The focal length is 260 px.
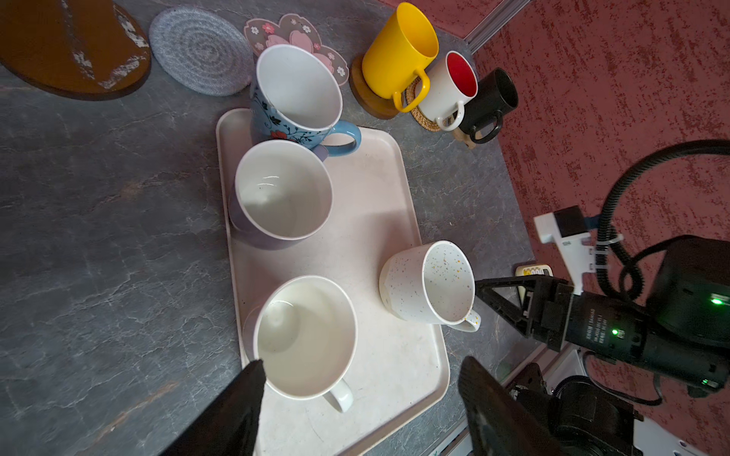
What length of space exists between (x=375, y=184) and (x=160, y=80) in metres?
0.279

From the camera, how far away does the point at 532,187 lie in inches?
26.15

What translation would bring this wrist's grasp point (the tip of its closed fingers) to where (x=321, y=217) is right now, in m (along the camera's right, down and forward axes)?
(-0.040, -0.059, 0.155)

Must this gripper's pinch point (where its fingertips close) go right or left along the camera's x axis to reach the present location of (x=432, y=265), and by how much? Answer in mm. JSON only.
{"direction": "right", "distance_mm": 94}

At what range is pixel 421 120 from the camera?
49.2 cm

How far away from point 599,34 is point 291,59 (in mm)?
663

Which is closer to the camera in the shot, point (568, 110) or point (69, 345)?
point (69, 345)

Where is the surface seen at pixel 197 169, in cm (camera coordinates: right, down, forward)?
(-17.5, -5.6, 27.1)

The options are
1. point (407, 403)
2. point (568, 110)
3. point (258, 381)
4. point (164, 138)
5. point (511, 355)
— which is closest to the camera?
point (258, 381)

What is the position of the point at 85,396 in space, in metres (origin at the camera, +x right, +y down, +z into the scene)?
(-0.211, 0.121, 0.195)

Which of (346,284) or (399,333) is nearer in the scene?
(346,284)

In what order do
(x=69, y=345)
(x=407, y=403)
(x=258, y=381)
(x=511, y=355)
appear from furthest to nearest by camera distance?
(x=511, y=355)
(x=407, y=403)
(x=69, y=345)
(x=258, y=381)

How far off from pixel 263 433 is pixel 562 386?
426 mm

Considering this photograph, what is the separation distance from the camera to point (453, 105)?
45.4cm

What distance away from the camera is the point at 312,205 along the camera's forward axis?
0.275 m

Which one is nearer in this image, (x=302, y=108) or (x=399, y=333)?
(x=302, y=108)

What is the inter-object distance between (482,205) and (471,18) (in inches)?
18.66

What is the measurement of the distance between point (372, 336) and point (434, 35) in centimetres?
41.6

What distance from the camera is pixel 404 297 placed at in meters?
0.309

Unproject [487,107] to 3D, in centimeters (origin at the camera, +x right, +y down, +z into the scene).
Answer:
(24.3, -21.6, 49.5)

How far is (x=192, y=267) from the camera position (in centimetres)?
25.0

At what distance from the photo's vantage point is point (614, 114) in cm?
52.6

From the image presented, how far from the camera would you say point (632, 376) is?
0.557 meters

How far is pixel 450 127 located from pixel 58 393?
552 mm

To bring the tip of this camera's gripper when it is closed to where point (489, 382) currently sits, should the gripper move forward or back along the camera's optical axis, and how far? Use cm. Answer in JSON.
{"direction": "back", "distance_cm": 1.7}

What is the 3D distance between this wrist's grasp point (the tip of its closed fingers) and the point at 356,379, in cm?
24.4

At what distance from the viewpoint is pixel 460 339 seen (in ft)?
1.384
